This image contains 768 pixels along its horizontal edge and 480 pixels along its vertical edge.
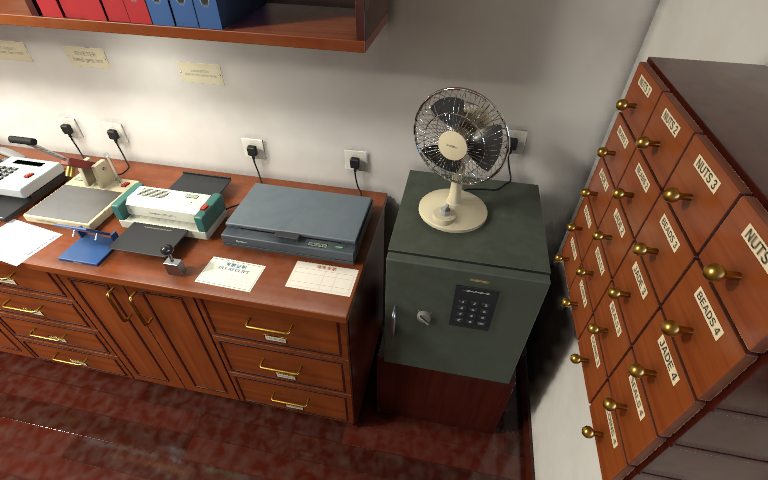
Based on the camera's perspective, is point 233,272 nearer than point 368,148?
Yes

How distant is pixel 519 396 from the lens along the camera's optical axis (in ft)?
5.99

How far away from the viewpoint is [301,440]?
1672mm

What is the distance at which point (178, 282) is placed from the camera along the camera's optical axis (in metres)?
1.23

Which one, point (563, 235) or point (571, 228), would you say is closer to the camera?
point (571, 228)

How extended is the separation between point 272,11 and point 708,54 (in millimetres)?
1037

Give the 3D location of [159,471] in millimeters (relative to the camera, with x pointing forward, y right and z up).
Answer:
(1580, -860, -887)

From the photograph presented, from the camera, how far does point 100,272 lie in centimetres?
126.1

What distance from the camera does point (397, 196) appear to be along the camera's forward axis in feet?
5.23

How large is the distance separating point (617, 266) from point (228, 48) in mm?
1295

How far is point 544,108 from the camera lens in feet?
4.15

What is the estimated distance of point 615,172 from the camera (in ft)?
2.29

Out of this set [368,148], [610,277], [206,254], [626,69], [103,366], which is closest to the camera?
[610,277]

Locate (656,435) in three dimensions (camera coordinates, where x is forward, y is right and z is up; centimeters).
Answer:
(47.4, 31.3, -22.5)

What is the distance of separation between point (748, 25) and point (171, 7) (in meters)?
1.19

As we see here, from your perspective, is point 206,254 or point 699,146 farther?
point 206,254

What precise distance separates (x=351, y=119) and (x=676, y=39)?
913mm

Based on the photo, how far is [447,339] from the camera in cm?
131.0

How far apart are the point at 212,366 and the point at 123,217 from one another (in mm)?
627

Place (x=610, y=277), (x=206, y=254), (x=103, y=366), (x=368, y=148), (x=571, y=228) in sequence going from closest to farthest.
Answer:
(x=610, y=277), (x=571, y=228), (x=206, y=254), (x=368, y=148), (x=103, y=366)

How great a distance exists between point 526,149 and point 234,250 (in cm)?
101.4

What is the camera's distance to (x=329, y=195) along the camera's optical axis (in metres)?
1.45

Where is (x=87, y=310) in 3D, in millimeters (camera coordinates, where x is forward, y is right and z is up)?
(1471, -1057, -251)
